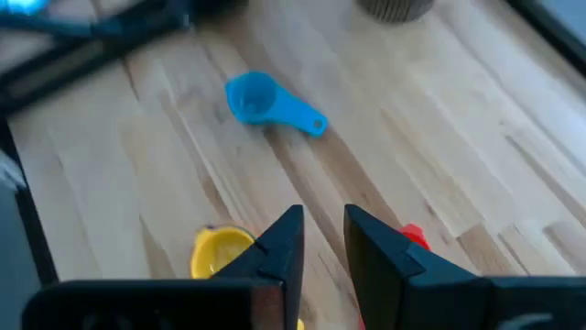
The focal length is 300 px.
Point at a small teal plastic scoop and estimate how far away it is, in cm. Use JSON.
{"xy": [261, 102], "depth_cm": 40.5}
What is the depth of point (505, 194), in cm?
36.3
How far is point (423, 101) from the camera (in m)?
0.41
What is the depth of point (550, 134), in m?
0.38
